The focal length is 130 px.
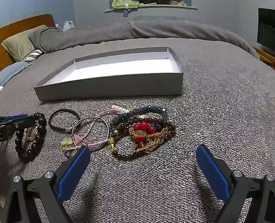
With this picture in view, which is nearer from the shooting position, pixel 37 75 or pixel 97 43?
pixel 37 75

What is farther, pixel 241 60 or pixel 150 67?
pixel 241 60

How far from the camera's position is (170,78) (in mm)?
178

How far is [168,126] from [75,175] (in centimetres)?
11.2

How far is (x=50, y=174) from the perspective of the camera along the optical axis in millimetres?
63

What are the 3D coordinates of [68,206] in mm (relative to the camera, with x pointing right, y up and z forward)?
(-73, -98, 96)

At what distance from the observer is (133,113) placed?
0.17 metres

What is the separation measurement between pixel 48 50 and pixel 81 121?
119.9 cm

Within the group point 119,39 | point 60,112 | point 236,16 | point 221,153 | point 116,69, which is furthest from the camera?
point 236,16

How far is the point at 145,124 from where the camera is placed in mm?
145

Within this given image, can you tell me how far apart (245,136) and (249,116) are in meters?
0.04

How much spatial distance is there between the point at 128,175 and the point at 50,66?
0.64 meters

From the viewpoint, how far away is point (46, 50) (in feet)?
3.02

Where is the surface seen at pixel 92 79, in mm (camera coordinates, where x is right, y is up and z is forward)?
(-68, 49, 189)

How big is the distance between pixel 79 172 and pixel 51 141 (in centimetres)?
10.6

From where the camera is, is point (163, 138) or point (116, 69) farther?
point (116, 69)

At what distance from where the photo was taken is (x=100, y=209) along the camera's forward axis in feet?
0.32

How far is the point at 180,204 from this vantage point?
0.10 metres

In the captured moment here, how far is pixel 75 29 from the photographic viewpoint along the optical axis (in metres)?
1.11

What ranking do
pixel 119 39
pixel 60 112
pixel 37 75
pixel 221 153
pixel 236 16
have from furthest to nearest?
pixel 236 16
pixel 119 39
pixel 37 75
pixel 60 112
pixel 221 153

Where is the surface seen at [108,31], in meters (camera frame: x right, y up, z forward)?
(-0.196, 0.537, 0.752)

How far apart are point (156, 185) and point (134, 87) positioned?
136 mm

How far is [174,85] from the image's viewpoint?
0.601ft
